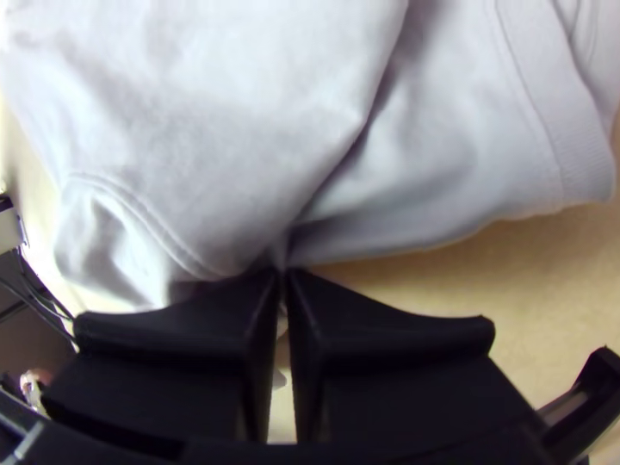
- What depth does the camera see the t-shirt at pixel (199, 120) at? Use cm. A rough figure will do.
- Estimated at 10 centimetres.
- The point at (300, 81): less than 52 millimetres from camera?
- no
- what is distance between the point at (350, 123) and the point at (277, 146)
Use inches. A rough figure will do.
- Looks like 1 inch.
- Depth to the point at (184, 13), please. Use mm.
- 81 millimetres or so.
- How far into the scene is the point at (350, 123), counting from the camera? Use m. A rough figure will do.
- I'd say 0.08 metres.
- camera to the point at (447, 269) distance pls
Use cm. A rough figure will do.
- 10 centimetres.
